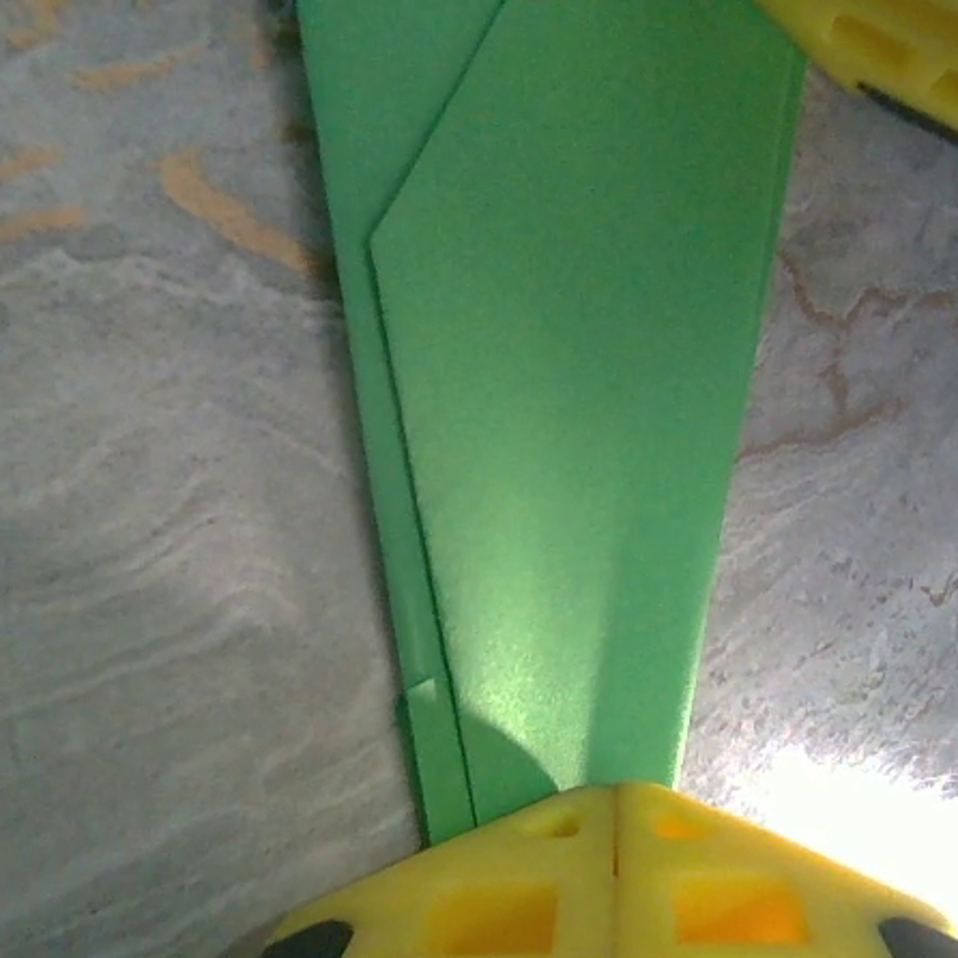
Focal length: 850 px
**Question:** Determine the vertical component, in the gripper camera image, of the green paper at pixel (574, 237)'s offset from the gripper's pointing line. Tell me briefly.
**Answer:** Shift 0.061 m up to line up.

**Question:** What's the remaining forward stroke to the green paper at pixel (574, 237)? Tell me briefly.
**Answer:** The green paper at pixel (574, 237): 0.013 m.

